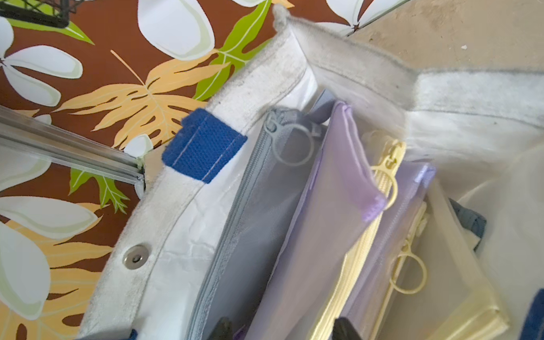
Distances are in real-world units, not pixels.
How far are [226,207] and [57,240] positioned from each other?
35.4 centimetres

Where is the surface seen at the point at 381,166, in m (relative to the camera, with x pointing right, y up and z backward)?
(0.059, 0.002, -0.142)

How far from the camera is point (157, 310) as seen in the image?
18.4cm

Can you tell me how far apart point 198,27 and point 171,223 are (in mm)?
266

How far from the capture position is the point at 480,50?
31.1 centimetres

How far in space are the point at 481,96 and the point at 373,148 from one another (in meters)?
0.058

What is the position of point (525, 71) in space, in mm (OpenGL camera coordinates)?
(83, 30, -86)

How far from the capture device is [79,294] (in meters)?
0.393

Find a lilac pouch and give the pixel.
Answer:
(318,202)

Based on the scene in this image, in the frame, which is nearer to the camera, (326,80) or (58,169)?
(326,80)

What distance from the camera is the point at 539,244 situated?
100 millimetres

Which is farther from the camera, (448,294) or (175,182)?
(175,182)

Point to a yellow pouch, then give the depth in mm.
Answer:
(439, 301), 133 mm

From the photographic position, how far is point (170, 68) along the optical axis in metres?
0.391

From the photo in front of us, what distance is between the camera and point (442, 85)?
103 millimetres

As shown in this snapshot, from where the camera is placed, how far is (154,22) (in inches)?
13.05

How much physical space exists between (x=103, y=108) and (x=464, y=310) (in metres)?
0.484

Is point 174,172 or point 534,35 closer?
point 174,172

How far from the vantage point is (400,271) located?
0.169 m

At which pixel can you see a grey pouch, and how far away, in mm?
[248, 212], 176 mm
